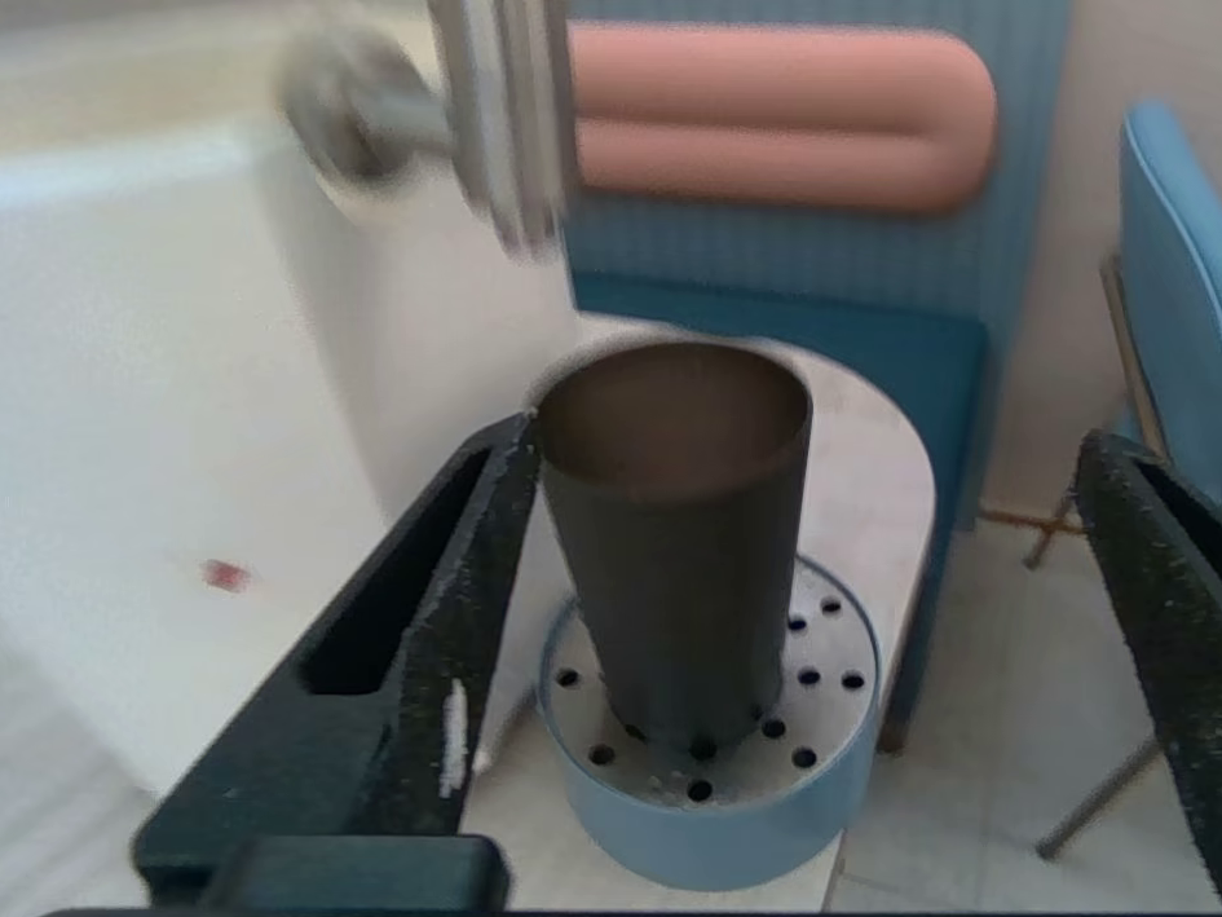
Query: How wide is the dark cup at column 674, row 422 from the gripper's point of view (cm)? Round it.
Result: 7 cm or so.
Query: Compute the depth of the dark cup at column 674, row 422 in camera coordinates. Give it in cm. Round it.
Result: I'd estimate 28 cm.
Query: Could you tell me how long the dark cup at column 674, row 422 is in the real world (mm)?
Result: 137 mm, roughly.
